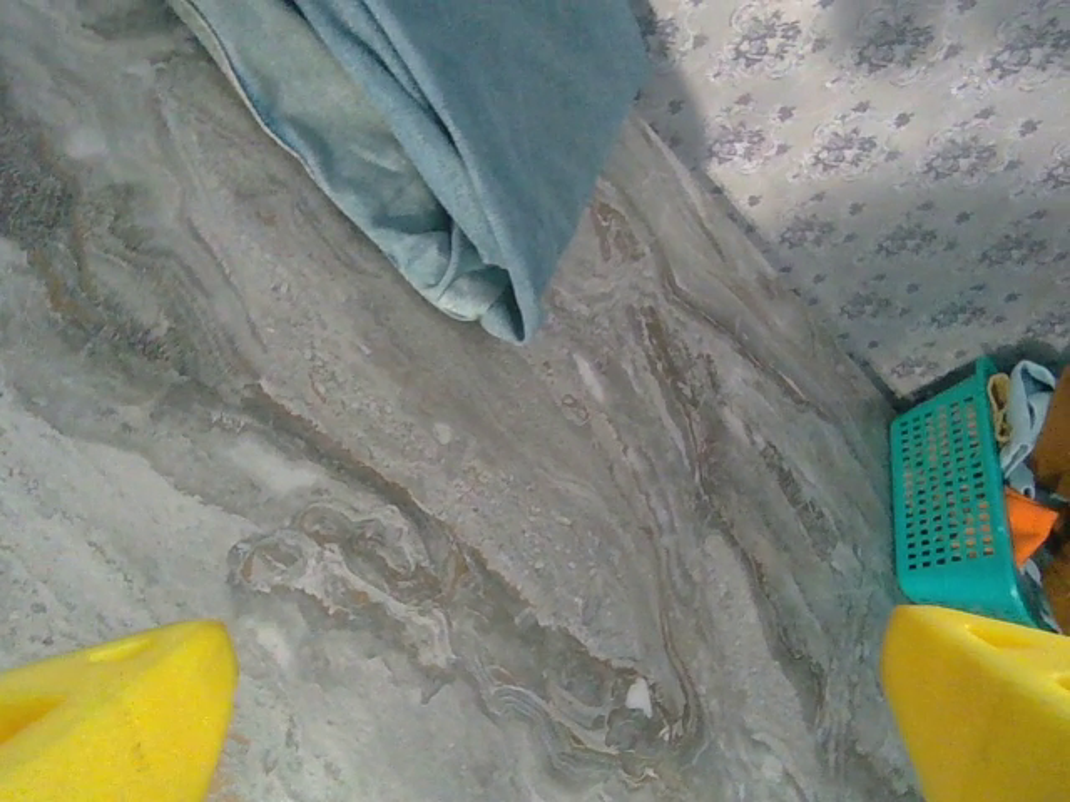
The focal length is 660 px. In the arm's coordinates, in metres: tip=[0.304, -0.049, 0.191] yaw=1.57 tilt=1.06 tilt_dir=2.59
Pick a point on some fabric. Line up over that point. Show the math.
Fabric: pixel (455, 126)
Spot straight below the gripper: (182, 659)
Offset right in the picture ≈ 0.049 m
Offset up in the picture ≈ 0.214 m
Picture right, in the arm's axes = (cos(yaw), sin(yaw)) = (cos(1.57), sin(1.57)) = (0.001, 1.000)
Picture up, in the arm's axes = (-sin(yaw), cos(yaw)) = (-1.000, 0.001)
Move = offset right × picture right + offset up × picture up = 0.049 × (0.001, 1.000) + 0.214 × (-1.000, 0.001) = (-0.214, 0.049) m
Goal = tip + move = (0.304, -0.049) + (-0.214, 0.049) = (0.090, 0.000) m
Distance to move = √((-0.214)² + 0.049²) = 0.220 m
Already lined up (within 0.02 m)? 0.220 ≥ 0.02, so no
